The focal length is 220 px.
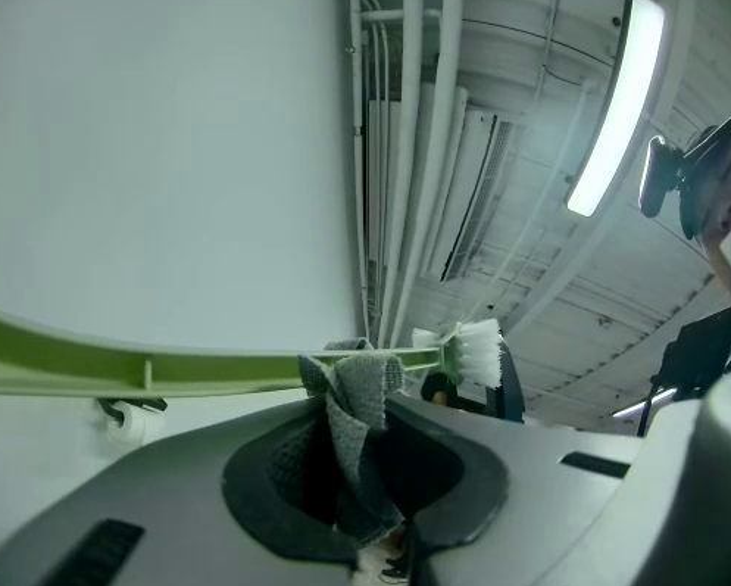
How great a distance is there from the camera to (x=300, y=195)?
93.3cm

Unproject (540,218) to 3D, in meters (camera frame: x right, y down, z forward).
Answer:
(1.271, -0.531, 1.342)

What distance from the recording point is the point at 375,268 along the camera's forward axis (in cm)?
204.2

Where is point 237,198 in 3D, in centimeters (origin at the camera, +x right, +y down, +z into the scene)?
(-41.0, -30.7, 61.9)

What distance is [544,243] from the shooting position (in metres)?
1.460

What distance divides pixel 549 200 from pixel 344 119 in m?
1.421

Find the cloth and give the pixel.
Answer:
(358, 404)

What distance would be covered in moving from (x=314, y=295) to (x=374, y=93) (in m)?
1.226

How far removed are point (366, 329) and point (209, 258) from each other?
2247mm

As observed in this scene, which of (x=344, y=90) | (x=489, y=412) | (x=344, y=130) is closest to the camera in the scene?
(x=489, y=412)

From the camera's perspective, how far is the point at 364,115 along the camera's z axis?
997 millimetres

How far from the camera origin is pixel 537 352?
2421 mm

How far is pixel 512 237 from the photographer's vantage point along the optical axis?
61.11 inches

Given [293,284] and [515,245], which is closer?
[293,284]

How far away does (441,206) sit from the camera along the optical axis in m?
1.340

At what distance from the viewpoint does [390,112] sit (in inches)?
39.27

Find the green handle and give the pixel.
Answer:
(77, 357)

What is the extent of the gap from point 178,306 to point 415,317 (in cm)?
262.4

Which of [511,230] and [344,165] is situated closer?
[344,165]
